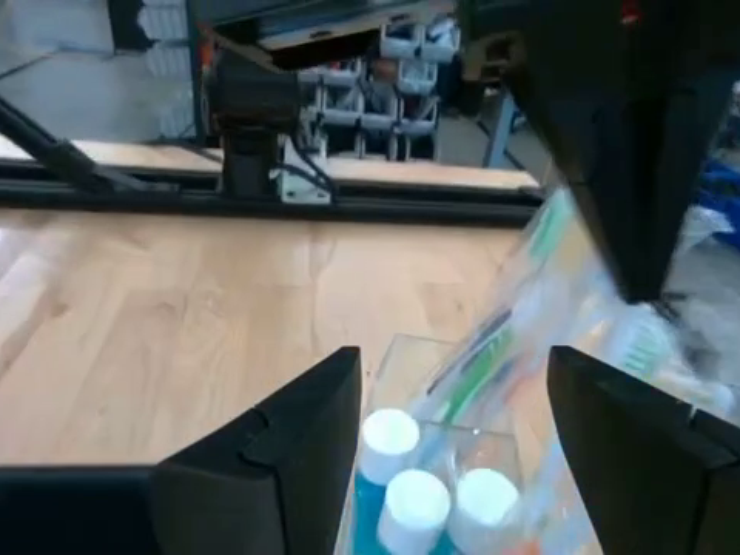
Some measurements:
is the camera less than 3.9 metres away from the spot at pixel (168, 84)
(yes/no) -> yes
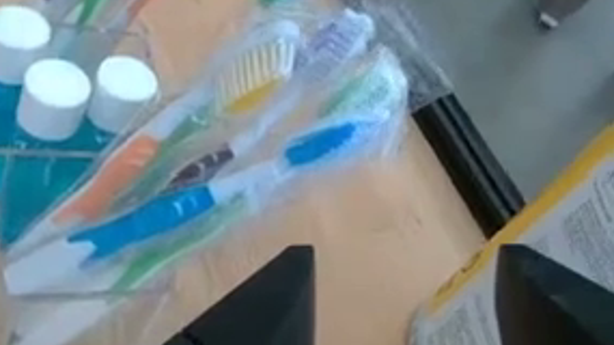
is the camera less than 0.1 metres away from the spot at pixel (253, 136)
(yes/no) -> no
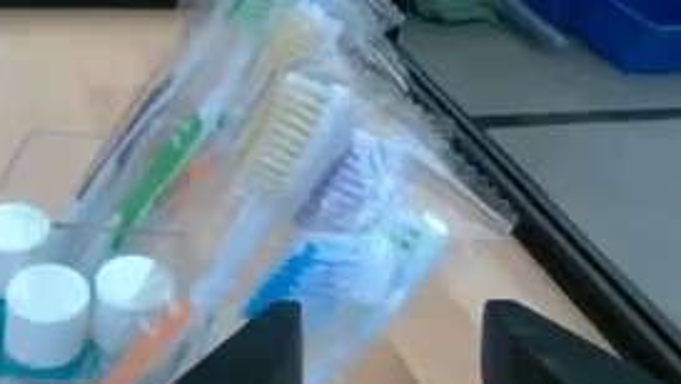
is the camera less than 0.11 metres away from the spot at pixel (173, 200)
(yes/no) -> no
